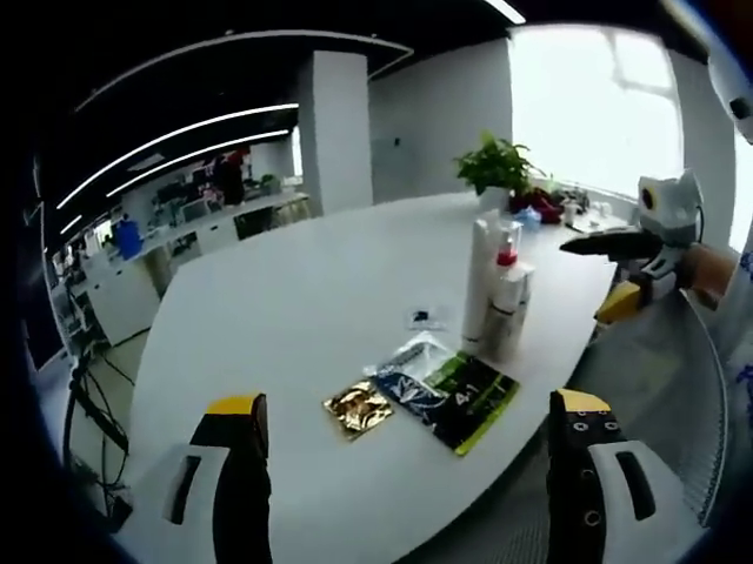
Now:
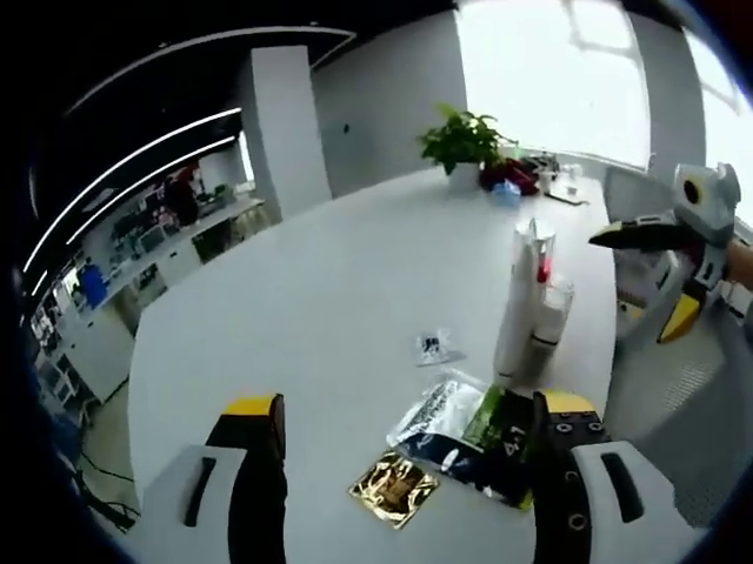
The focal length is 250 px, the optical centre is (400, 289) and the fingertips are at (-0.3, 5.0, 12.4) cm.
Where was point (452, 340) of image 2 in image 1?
[440, 315]
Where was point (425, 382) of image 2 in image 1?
[407, 339]
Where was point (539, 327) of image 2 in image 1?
[496, 298]
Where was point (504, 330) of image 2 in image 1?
[468, 297]
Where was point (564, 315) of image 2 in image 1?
[520, 290]
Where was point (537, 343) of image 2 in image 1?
[496, 313]
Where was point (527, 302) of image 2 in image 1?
[482, 275]
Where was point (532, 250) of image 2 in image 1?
[485, 233]
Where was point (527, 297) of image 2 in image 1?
[482, 271]
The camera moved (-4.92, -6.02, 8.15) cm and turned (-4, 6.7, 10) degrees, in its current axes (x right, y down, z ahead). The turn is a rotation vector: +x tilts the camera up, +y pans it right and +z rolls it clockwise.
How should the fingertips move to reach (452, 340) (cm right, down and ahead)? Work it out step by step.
Same point in image 1: (440, 315)
Lens distortion: small
Corrected for the turn = (440, 315) rotated by (4, -6.7, -10) degrees = (413, 293)
Shift in y = 293 - 340 = -47 px
Pixels from centre = 293 - 289 = 4 px
Depth = (focal length * move down - pixels from centre * move ahead) / shift = (250 * (-6.02) - 4 * 8.15) / (-47) = (-1505 - 32.6) / (-47) = -1537.6 / (-47) = 32.7 cm
Right of the camera ≈ 6.9 cm
Down from the camera ≈ 6.9 cm
Offset = (right, down, depth) - fingertips = (6.9, 6.9, 32.7) - (-0.3, 5.0, 12.4) = (7.2, 1.9, 20.3) cm
Between the fingers? no
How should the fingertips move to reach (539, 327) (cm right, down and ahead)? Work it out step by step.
Same point in image 1: (496, 298)
Lens distortion: too large to triangulate
Estimated depth ≈ 19.4 cm
Right of the camera ≈ 12.2 cm
Down from the camera ≈ 3.3 cm
Offset = (right, down, depth) - fingertips = (12.2, 3.3, 19.4) - (-0.3, 5.0, 12.4) = (12.5, -1.7, 7.0) cm
Between the fingers? no
